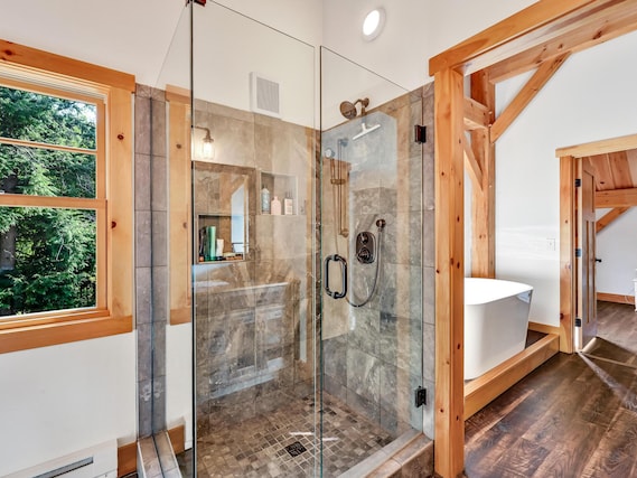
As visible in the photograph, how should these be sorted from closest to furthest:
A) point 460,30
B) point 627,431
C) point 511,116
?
point 460,30
point 627,431
point 511,116

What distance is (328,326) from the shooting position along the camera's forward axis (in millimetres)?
2193

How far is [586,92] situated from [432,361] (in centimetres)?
356

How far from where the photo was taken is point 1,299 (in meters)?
1.49

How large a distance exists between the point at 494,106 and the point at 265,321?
13.0 feet

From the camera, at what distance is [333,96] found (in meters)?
2.12

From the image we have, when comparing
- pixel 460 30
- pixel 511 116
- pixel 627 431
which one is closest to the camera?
pixel 460 30

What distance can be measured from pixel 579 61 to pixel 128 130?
449 centimetres

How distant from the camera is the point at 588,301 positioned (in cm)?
362

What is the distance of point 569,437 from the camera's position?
6.52 ft

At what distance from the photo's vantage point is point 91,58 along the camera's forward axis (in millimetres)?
1588

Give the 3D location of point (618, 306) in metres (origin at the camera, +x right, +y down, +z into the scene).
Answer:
(5.19, 1.16, 5.39)

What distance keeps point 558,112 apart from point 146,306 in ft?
14.8

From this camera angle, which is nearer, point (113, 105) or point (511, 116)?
point (113, 105)

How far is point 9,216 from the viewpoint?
1493 mm

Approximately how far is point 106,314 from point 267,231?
1099 millimetres

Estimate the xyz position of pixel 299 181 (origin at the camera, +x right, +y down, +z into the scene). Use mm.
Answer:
(-147, -436, 2336)

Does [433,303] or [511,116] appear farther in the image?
[511,116]

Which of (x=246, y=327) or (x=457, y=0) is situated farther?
(x=246, y=327)

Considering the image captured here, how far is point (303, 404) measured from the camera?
217 cm

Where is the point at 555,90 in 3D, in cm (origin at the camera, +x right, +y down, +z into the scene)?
(271, -170, 354)

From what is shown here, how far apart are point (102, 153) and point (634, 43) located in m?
4.80

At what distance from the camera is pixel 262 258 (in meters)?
2.25
